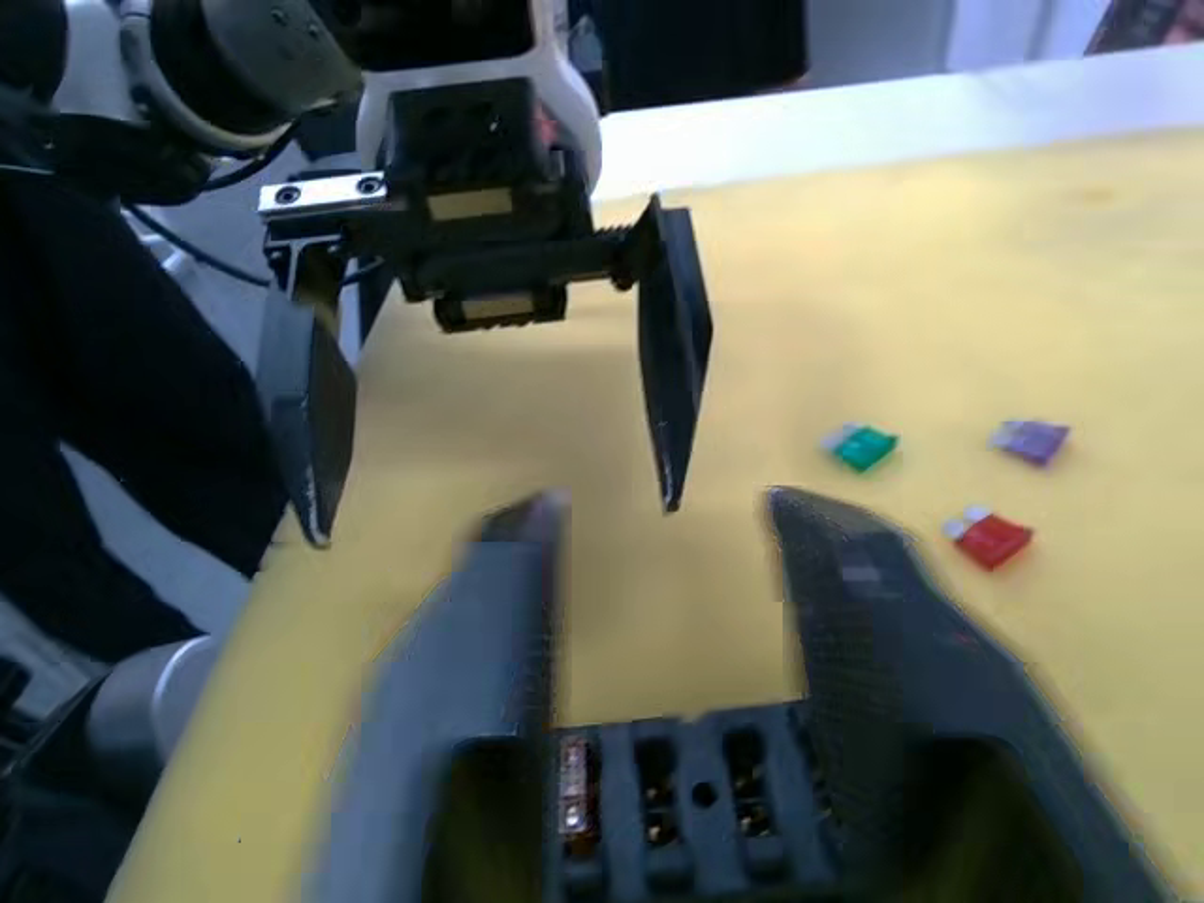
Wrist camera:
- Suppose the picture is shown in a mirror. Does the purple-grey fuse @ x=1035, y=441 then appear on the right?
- No
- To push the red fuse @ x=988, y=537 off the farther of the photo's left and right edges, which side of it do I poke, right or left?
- Right
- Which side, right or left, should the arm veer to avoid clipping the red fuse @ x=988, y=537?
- Left
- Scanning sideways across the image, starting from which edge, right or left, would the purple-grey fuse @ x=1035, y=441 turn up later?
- Left
